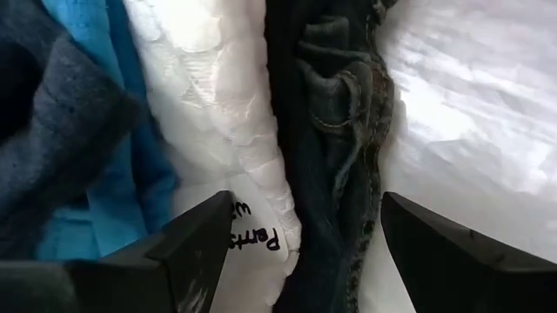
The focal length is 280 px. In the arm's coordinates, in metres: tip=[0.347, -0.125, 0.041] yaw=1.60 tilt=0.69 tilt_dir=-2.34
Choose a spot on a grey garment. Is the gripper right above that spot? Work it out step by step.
Grey garment: pixel (55, 155)
Where the gripper would land: (310, 205)
Error right in the picture ≈ -0.052 m
Error up in the picture ≈ 0.017 m
Picture right, in the arm's axes = (cos(yaw), sin(yaw)) = (cos(1.60), sin(1.60)) = (-0.029, 1.000)
Picture up, in the arm's axes = (-sin(yaw), cos(yaw)) = (-1.000, -0.029)
Move = error right × picture right + error up × picture up = -0.052 × (-0.029, 1.000) + 0.017 × (-1.000, -0.029) = (-0.015, -0.052) m
Target = tip + move = (0.347, -0.125) + (-0.015, -0.052) = (0.332, -0.177) m
Length of the move = √((-0.015)² + (-0.052)²) = 0.054 m
Lined up (within 0.02 m)? 0.054 ≥ 0.02, so no
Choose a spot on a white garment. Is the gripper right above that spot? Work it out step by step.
White garment: pixel (197, 36)
Where the gripper would land: (310, 205)
Error right in the picture ≈ -0.015 m
Error up in the picture ≈ 0.051 m
Picture right, in the arm's axes = (cos(yaw), sin(yaw)) = (cos(1.60), sin(1.60)) = (-0.029, 1.000)
Picture up, in the arm's axes = (-sin(yaw), cos(yaw)) = (-1.000, -0.029)
Move = error right × picture right + error up × picture up = -0.015 × (-0.029, 1.000) + 0.051 × (-1.000, -0.029) = (-0.051, -0.016) m
Target = tip + move = (0.347, -0.125) + (-0.051, -0.016) = (0.296, -0.141) m
Length of the move = √((-0.051)² + (-0.016)²) = 0.053 m
Lined up (within 0.02 m)? 0.053 ≥ 0.02, so no
